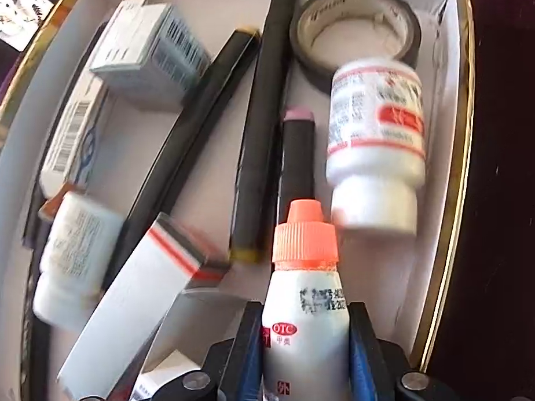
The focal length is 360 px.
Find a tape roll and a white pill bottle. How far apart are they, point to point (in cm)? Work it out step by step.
Tape roll: at (348, 3), depth ≈ 15.6 cm
White pill bottle: at (377, 149), depth ≈ 12.1 cm
Difference in the image plane ≈ 8.7 cm
Depth difference = 15.6 − 12.1 = 3.5 cm
Distance = √(difference in the image plane² + depth difference²) = √(8.7² + 3.5²) = 9.4 cm
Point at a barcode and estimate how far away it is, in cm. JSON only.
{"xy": [77, 115], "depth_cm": 15.9}
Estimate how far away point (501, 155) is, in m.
0.149
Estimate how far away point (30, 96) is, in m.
0.176
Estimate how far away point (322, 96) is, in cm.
16.1
